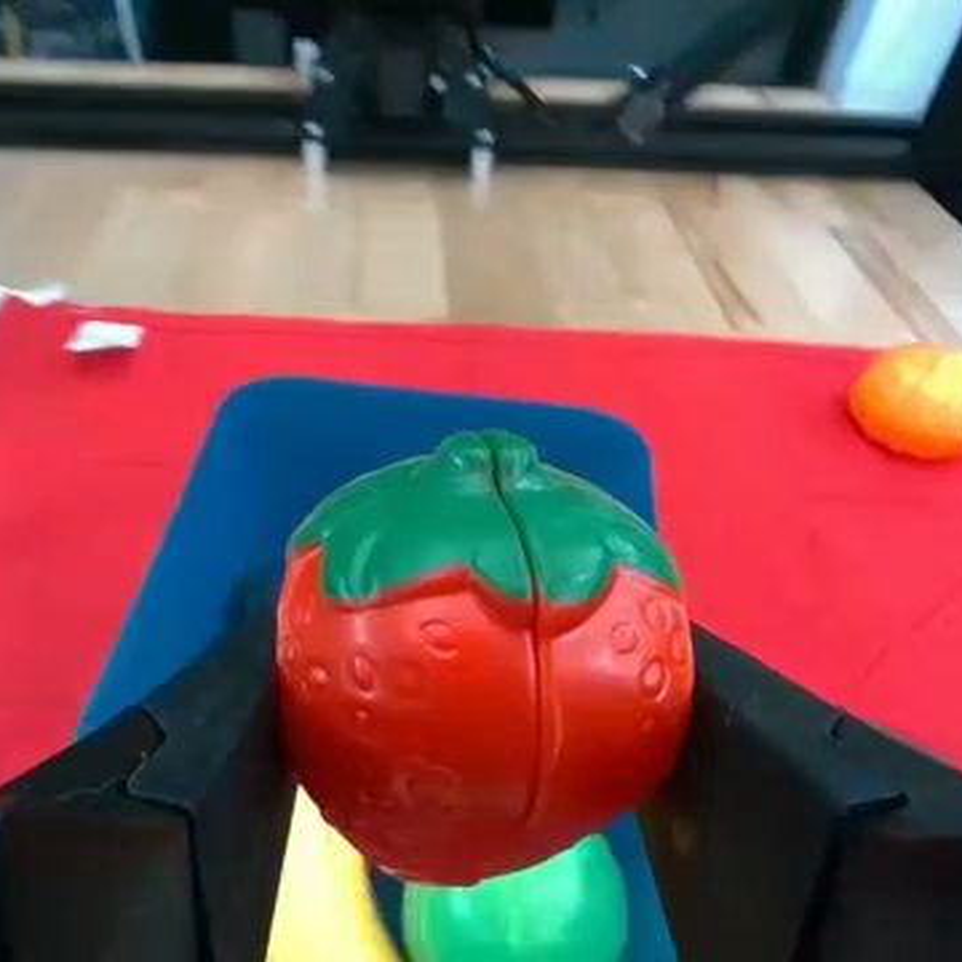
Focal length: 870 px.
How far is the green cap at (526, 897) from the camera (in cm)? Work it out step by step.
Real span ≈ 4.5 cm
Opposite edges: (404, 897), (623, 897)
Apparent span = 623 - 404 = 219 px
Depth = focal length * real span / apparent span = 870 * 4.5 / 219 = 17.9 cm
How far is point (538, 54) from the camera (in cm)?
79.3
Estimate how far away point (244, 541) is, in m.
0.27
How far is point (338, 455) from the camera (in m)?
0.28
